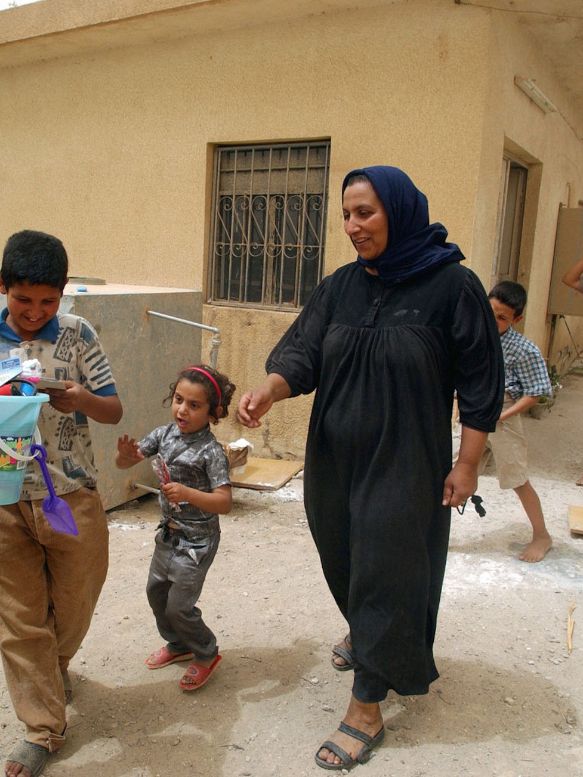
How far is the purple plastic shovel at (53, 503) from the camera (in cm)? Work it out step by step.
Edge pixels: (32, 444), (70, 535)
Actual span ≈ 29.4 cm
Span in the image = √((70 - 32)² + (535 - 444)²) = 99 px
Focal length ≈ 710 px
Depth = focal length · actual span / span in the image = 710 · 29.4 / 99 = 210.8 cm
